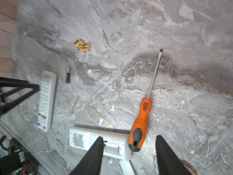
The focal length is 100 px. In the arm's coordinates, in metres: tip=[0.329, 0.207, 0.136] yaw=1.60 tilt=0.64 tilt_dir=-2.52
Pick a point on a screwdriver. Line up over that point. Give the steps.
Screwdriver: pixel (141, 121)
Going straight down, the gripper lands at: (147, 115)
Error right in the picture ≈ -0.012 m
Error up in the picture ≈ -0.009 m
Picture right, in the arm's axes = (cos(yaw), sin(yaw)) = (cos(1.60), sin(1.60)) = (-0.029, 1.000)
Picture up, in the arm's axes = (-sin(yaw), cos(yaw)) = (-1.000, -0.029)
Move = error right * picture right + error up * picture up = -0.012 * (-0.029, 1.000) + (-0.009) * (-1.000, -0.029) = (0.009, -0.012) m
Target = tip + move = (0.329, 0.207) + (0.009, -0.012) = (0.338, 0.195) m
Distance to move = sqrt(0.009^2 + (-0.012)^2) = 0.015 m
Lined up already (within 0.02 m)? 0.015 < 0.02, so yes
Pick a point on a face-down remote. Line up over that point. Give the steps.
Face-down remote: pixel (85, 138)
Going straight down, the gripper lands at: (147, 115)
Error right in the picture ≈ -0.157 m
Error up in the picture ≈ -0.065 m
Picture right, in the arm's axes = (cos(yaw), sin(yaw)) = (cos(1.60), sin(1.60)) = (-0.029, 1.000)
Picture up, in the arm's axes = (-sin(yaw), cos(yaw)) = (-1.000, -0.029)
Move = error right * picture right + error up * picture up = -0.157 * (-0.029, 1.000) + (-0.065) * (-1.000, -0.029) = (0.070, -0.155) m
Target = tip + move = (0.329, 0.207) + (0.070, -0.155) = (0.399, 0.052) m
Distance to move = sqrt(0.070^2 + (-0.155)^2) = 0.170 m
Lined up already (within 0.02 m)? 0.170 >= 0.02, so no
